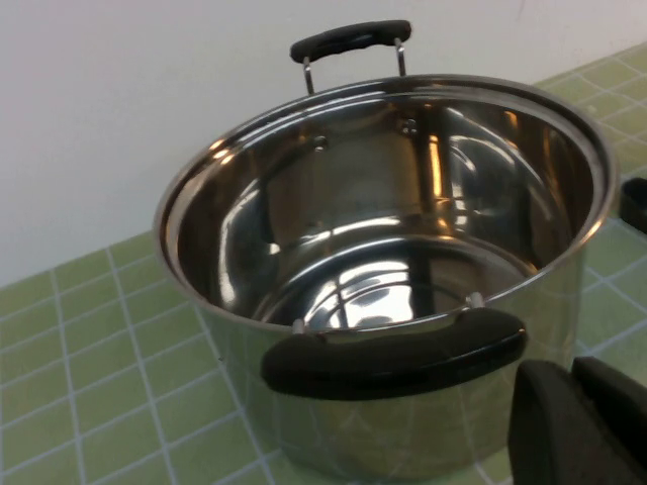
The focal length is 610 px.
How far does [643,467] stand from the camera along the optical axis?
0.080 m

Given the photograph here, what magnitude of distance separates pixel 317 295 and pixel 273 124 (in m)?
0.127

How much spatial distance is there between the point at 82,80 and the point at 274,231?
192 mm

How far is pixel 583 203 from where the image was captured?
31.8cm

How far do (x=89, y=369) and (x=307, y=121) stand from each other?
0.778ft

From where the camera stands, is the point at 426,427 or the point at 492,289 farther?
the point at 492,289

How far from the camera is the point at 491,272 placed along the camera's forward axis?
421 mm

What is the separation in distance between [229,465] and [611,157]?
264 mm

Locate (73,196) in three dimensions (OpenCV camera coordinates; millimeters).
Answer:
(-205, -45, 513)

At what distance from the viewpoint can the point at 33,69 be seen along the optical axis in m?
0.449

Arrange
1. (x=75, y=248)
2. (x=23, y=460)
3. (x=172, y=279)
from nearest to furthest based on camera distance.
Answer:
(x=172, y=279)
(x=23, y=460)
(x=75, y=248)

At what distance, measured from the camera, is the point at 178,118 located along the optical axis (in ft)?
1.672

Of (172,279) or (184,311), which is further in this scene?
(184,311)

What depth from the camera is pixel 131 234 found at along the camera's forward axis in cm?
55.7

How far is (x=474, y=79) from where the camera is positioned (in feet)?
1.242

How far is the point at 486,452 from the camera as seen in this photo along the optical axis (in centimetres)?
32.4

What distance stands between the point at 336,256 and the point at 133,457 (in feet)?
0.630

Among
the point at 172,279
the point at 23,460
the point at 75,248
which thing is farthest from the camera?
the point at 75,248

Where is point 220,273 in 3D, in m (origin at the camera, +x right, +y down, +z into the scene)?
(-0.062, 0.014, 0.379)

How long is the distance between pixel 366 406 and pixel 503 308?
75mm

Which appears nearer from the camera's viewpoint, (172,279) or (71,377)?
(172,279)

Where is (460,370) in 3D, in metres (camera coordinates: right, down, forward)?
(0.044, 0.037, 0.190)

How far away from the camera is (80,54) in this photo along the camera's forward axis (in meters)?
0.454
